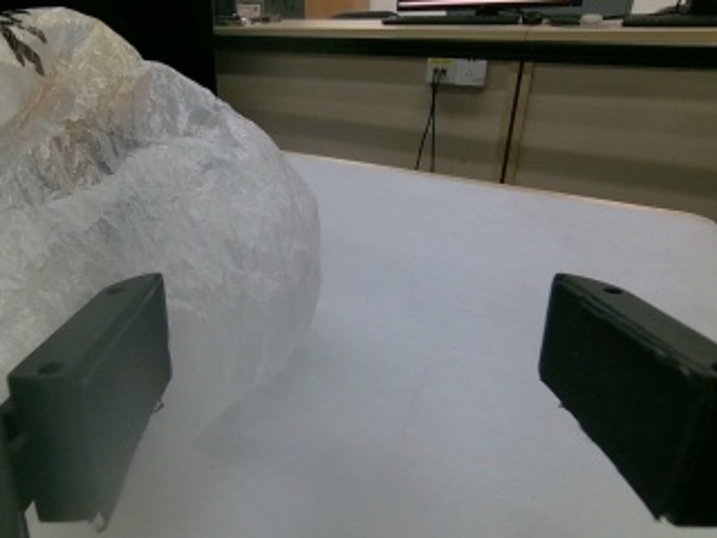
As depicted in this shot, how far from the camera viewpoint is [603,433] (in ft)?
0.28

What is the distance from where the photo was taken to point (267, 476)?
7.94 inches

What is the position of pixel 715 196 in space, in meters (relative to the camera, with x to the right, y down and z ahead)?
(1.029, -0.211, 1.509)

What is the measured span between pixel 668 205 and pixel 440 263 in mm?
1486

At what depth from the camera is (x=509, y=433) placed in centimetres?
22.8

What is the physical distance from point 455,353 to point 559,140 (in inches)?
56.76

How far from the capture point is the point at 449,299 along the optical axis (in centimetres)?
32.3

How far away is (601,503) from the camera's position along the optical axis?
7.85 inches

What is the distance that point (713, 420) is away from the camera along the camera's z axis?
2.64 inches

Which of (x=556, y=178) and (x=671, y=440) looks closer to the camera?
(x=671, y=440)

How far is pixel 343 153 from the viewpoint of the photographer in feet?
5.72

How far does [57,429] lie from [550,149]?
1663mm

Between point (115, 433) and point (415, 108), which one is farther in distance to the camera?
point (415, 108)

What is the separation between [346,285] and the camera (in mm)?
336

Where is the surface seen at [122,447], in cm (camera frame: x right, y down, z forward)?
(-3.9, 2.9, 7.6)

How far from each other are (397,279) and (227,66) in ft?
5.33

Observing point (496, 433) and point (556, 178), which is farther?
point (556, 178)

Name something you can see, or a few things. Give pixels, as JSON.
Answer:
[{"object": "bag", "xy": [39, 211]}]
